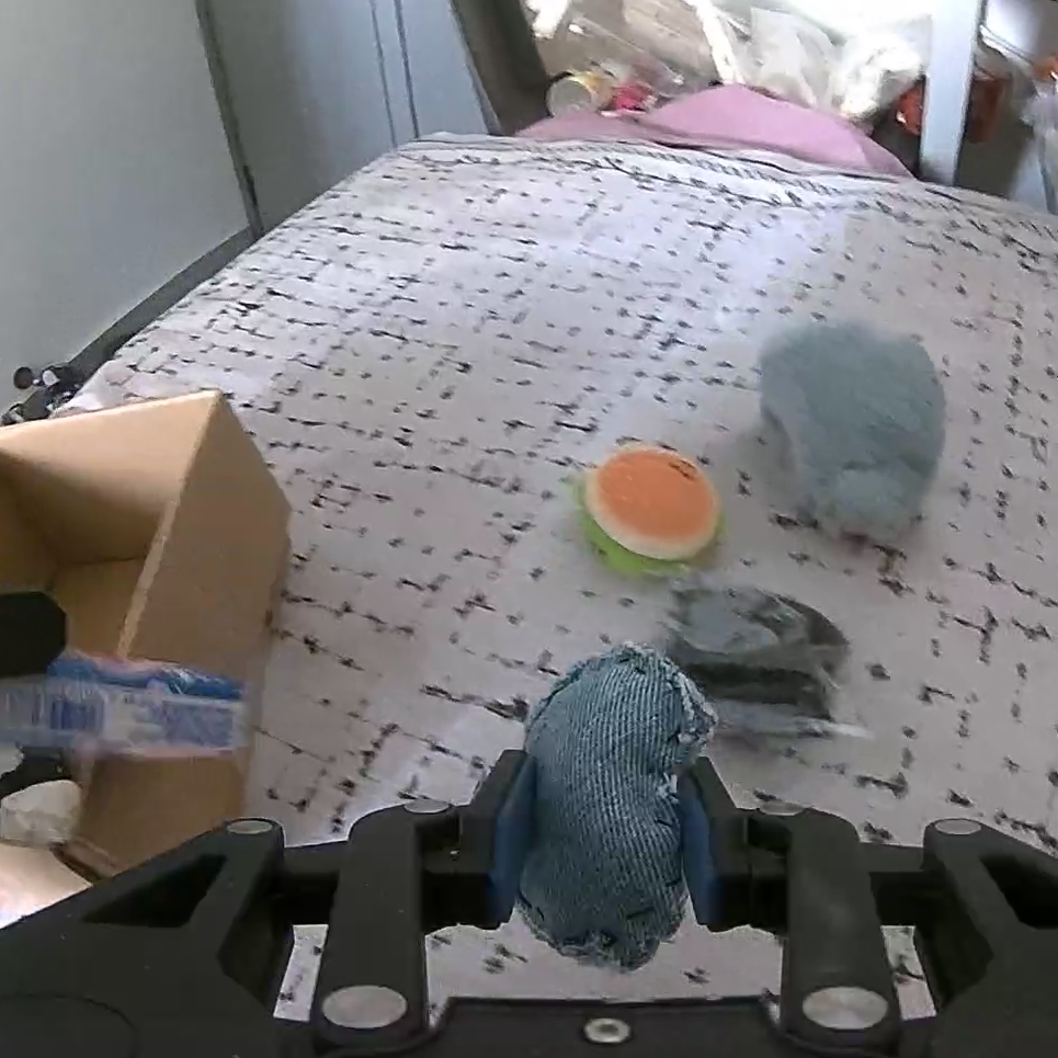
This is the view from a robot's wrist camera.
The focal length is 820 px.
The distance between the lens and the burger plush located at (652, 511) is 32.2 cm.
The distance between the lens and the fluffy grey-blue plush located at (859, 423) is 30.2 cm.
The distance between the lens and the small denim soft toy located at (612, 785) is 12.7 cm.
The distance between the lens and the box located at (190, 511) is 27.0 cm.
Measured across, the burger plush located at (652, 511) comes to 5.4 cm.
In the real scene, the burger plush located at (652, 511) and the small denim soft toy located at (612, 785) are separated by 20.4 cm, point to point.
